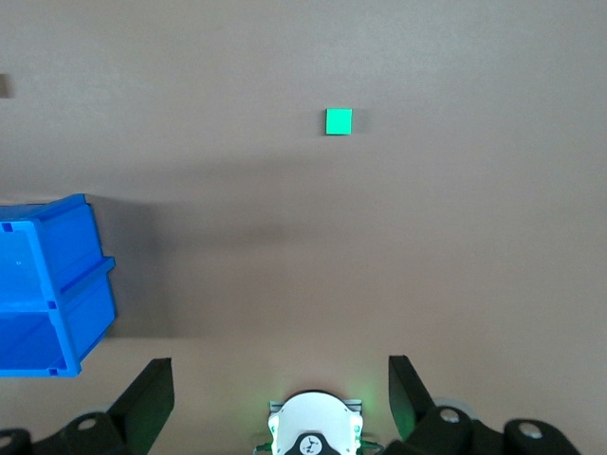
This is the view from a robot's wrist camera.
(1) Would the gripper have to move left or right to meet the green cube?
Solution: right
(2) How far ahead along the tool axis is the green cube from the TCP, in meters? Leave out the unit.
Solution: 0.378
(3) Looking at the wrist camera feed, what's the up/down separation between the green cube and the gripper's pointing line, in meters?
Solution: 0.177 up
